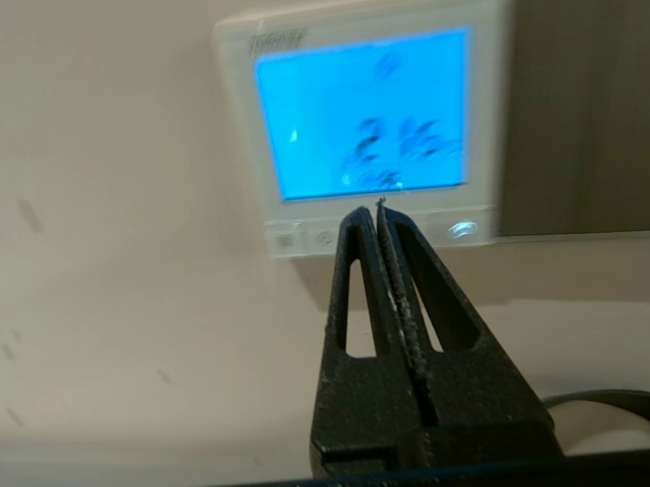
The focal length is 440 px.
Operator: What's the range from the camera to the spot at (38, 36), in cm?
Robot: Maybe 15.4 cm.
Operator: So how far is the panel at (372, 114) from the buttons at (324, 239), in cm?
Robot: About 5.0 cm apart.
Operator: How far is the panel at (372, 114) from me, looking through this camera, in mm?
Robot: The panel at (372, 114) sits about 139 mm away.
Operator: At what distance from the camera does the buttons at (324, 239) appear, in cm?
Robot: Around 16.5 cm.
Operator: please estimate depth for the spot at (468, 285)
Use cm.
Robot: Its depth is about 19.0 cm.
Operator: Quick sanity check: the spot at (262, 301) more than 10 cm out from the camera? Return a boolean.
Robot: True
